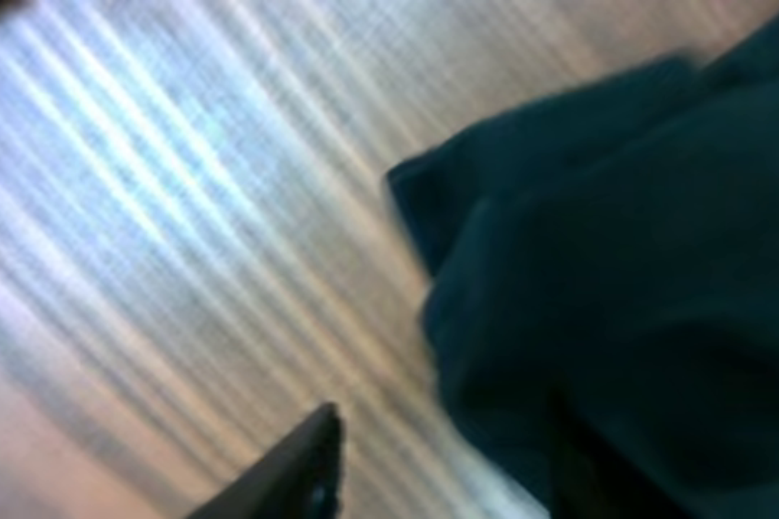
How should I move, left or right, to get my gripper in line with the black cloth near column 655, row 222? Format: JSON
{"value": "right"}
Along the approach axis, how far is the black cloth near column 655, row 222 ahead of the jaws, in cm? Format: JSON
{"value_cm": 1.2}
